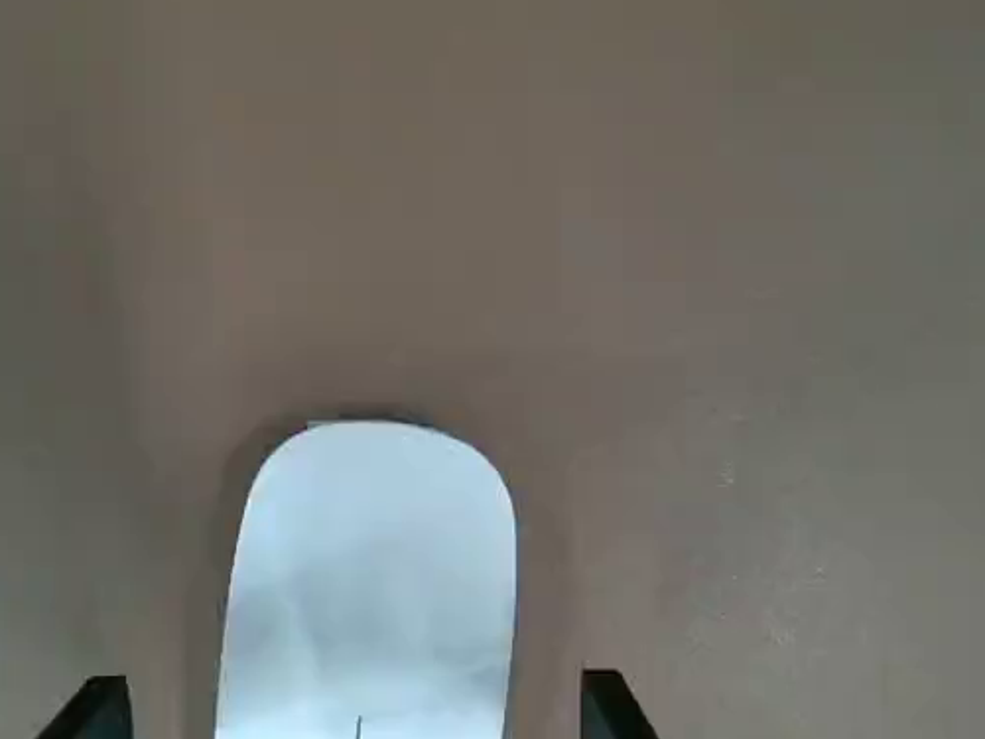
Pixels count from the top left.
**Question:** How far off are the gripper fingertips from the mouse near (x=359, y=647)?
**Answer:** 7 millimetres

